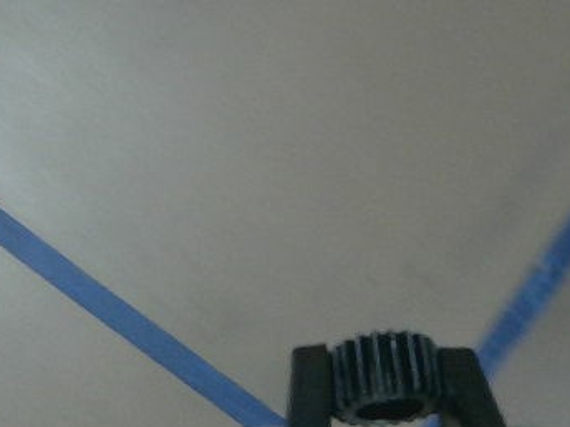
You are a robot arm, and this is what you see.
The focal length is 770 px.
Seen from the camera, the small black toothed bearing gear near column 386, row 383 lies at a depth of 14.0 centimetres.
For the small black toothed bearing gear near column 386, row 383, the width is 1.9 centimetres.
